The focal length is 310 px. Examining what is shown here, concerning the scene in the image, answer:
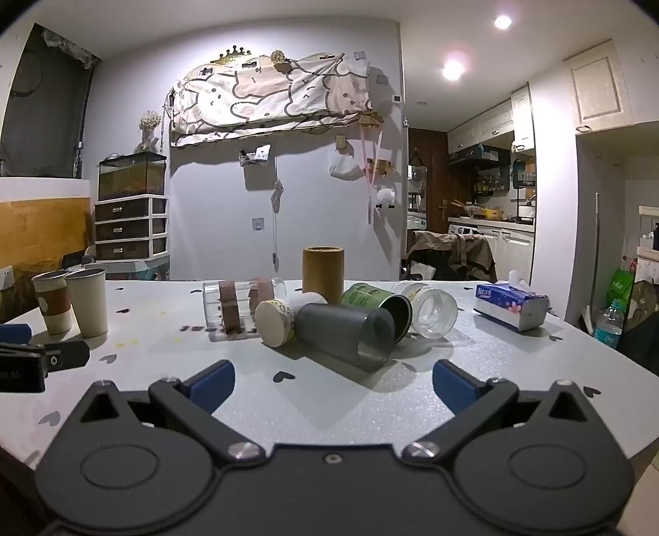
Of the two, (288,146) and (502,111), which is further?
(502,111)

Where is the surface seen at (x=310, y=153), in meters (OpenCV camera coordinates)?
(-0.118, -0.609, 1.320)

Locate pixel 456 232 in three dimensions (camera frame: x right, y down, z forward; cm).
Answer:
(128.9, -57.9, 308.5)

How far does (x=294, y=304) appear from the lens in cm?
42.2

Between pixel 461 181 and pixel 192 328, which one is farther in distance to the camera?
pixel 461 181

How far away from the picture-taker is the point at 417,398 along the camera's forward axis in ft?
0.977

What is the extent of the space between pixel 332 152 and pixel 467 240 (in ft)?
2.531

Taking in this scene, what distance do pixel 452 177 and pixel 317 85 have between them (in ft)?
8.869

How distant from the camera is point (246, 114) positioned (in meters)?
1.222

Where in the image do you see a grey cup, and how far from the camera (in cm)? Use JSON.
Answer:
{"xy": [344, 336], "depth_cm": 34.5}

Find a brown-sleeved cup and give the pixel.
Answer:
(54, 301)

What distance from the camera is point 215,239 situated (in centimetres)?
139.5

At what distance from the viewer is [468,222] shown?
290.8 centimetres

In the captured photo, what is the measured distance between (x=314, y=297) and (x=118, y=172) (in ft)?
4.316

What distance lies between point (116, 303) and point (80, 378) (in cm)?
37.4

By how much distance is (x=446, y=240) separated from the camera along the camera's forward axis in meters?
1.390

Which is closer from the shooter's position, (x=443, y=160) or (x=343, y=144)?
(x=343, y=144)

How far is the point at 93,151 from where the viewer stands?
1.220 meters

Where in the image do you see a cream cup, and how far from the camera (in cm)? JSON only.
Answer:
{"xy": [278, 320], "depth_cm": 39.9}

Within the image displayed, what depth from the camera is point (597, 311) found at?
4.683 feet

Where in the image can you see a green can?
(376,302)

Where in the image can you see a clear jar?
(431,307)

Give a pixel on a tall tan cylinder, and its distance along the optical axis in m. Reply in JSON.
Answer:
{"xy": [323, 272], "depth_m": 0.494}
